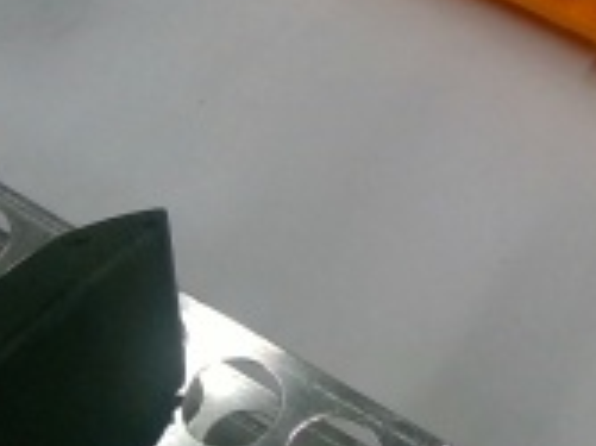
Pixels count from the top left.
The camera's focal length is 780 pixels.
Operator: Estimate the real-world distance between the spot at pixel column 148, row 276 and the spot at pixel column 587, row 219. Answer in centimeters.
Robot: 21.3
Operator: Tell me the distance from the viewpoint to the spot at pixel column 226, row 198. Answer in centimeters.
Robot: 27.5
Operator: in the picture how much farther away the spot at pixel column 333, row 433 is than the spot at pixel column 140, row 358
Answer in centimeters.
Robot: 6.7
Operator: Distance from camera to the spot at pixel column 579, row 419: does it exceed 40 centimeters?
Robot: No.
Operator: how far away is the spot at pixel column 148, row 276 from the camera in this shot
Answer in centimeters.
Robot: 8.8
